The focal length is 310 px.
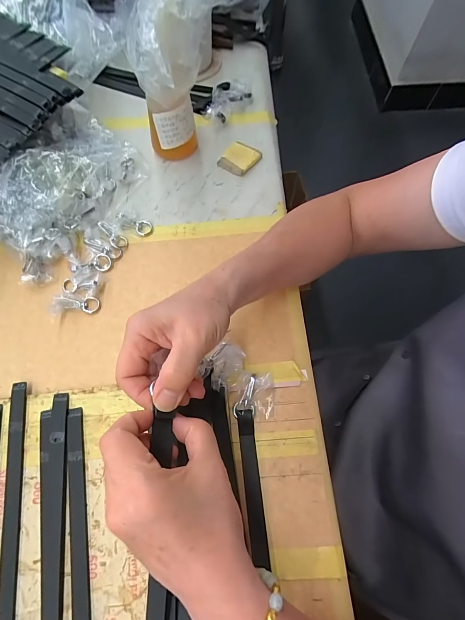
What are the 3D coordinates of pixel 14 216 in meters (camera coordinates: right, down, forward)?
(-0.268, -0.107, 0.374)

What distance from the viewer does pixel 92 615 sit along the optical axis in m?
0.217

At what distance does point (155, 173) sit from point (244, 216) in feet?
0.497

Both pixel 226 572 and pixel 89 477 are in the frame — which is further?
pixel 89 477

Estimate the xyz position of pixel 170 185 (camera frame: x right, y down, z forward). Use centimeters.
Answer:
(-9.3, -16.7, 46.4)

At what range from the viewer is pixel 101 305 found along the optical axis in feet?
1.207

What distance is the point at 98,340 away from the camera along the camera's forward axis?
34.7cm

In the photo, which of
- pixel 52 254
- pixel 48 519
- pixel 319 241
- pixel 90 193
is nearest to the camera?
pixel 48 519

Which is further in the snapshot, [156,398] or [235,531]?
[156,398]

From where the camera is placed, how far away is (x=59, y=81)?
0.448 m

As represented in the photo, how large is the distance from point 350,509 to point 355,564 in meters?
0.063

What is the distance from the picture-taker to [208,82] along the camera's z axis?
58.6cm

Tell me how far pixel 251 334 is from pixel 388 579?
0.315m

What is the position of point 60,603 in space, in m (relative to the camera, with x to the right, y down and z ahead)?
(-0.151, 0.257, 0.219)

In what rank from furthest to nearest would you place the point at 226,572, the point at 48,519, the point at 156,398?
1. the point at 48,519
2. the point at 156,398
3. the point at 226,572

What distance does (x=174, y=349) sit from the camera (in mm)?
219

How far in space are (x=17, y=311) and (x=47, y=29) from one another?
0.445m

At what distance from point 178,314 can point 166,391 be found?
5.9 cm

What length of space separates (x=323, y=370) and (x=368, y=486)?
0.658 ft

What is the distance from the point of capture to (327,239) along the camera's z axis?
35.4 centimetres

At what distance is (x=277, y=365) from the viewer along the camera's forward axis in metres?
0.337

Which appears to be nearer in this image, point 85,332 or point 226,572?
point 226,572

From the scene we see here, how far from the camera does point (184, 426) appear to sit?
0.212m
